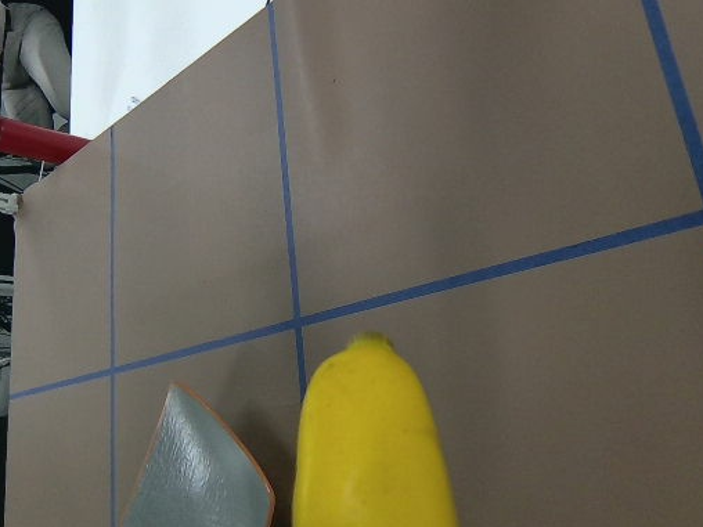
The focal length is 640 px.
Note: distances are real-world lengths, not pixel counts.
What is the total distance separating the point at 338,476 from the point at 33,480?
1134 mm

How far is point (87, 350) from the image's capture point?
1.00m

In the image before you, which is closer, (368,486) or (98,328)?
(368,486)

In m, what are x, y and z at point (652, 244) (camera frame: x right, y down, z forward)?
(0.209, -0.014, 0.452)

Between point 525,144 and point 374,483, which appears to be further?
point 525,144

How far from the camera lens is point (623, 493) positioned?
0.45 m

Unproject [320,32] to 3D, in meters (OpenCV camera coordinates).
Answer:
(-0.035, -0.260, 0.710)

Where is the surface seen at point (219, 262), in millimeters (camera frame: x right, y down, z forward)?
(-166, -2, 793)

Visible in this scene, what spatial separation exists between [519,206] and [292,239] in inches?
10.72

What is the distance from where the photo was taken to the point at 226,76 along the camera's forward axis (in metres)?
0.83

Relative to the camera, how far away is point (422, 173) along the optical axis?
0.59 meters

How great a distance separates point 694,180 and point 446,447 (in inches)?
11.05

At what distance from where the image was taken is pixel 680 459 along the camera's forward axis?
0.43 metres

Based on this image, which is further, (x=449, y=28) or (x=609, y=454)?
(x=449, y=28)

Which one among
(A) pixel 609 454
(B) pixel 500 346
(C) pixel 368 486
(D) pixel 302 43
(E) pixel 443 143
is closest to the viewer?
(C) pixel 368 486

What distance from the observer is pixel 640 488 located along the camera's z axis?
0.44 meters

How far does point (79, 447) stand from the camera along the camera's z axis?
985mm

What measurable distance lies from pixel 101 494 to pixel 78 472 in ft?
0.27

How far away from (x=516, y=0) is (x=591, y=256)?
0.759ft

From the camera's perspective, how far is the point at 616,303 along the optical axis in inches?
18.28

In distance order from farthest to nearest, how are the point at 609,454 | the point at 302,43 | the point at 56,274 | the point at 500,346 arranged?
the point at 56,274
the point at 302,43
the point at 500,346
the point at 609,454

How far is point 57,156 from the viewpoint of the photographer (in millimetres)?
1215

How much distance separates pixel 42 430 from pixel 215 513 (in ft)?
1.92
